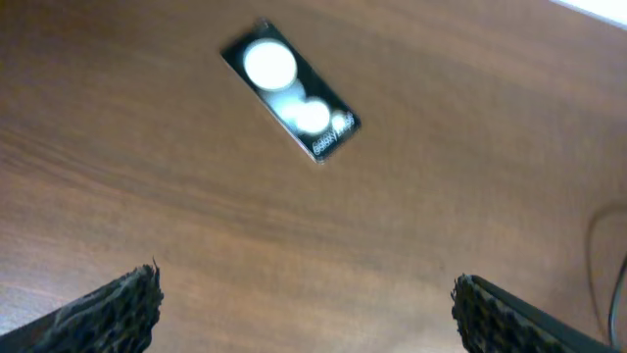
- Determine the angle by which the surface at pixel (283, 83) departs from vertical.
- 89 deg.
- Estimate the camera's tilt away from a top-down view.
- 13 deg.
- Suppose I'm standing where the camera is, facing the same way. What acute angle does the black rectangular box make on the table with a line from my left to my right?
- 47 deg.
